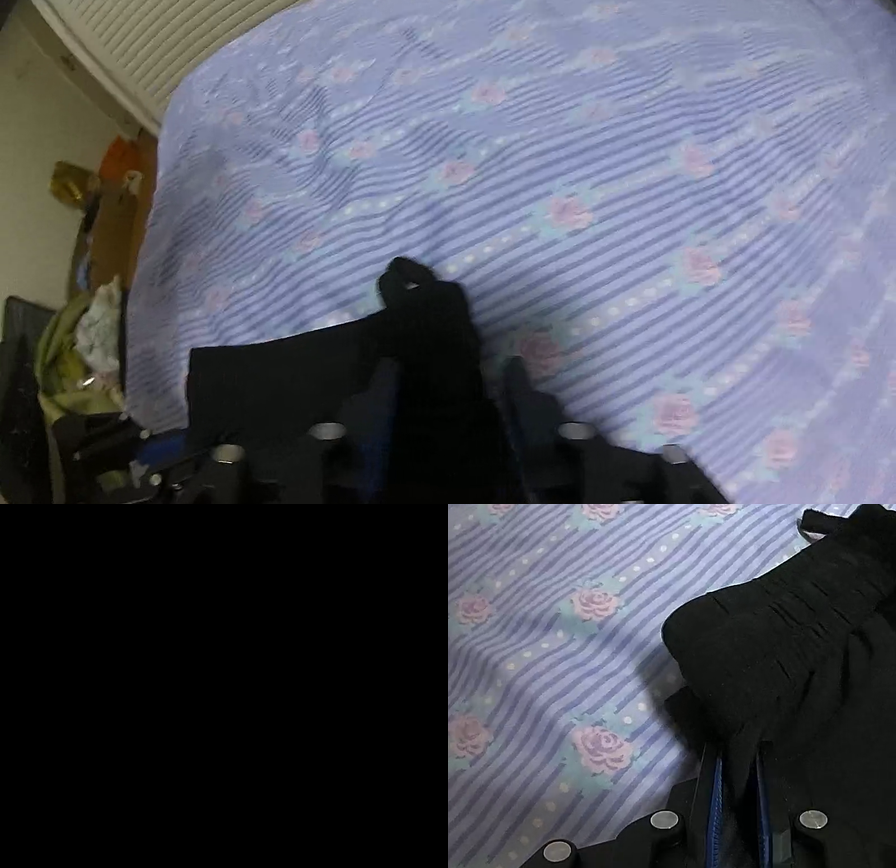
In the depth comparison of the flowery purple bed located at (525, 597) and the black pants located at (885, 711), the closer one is the black pants.
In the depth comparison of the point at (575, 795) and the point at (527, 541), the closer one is the point at (575, 795).
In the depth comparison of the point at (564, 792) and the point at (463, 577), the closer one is the point at (564, 792).
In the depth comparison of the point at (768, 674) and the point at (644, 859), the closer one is the point at (644, 859).
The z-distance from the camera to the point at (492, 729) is 13 centimeters.
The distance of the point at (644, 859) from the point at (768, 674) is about 7 centimeters.
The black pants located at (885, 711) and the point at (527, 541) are 19 centimeters apart.
